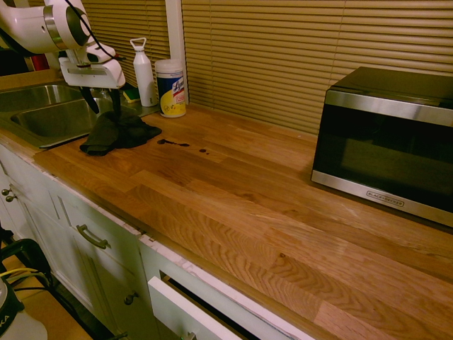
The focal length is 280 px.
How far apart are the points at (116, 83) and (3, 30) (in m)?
0.260
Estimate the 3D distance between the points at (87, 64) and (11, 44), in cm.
17.9
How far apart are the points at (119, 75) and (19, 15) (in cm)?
24.4
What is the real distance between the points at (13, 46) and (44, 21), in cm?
9.4
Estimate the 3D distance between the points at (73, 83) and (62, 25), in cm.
24.8
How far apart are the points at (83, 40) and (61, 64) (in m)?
0.205
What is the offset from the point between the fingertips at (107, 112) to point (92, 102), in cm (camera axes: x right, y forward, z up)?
-4.2, -1.3, 3.1
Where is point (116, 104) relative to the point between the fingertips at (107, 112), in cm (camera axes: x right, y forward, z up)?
4.6, -4.2, 1.8
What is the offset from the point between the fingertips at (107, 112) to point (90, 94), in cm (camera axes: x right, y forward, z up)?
-4.2, -2.3, 5.3
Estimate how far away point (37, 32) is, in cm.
62.6
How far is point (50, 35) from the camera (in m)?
0.634
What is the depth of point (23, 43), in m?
0.633
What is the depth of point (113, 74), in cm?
77.4
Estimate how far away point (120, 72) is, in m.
0.797
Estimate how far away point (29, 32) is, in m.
0.623
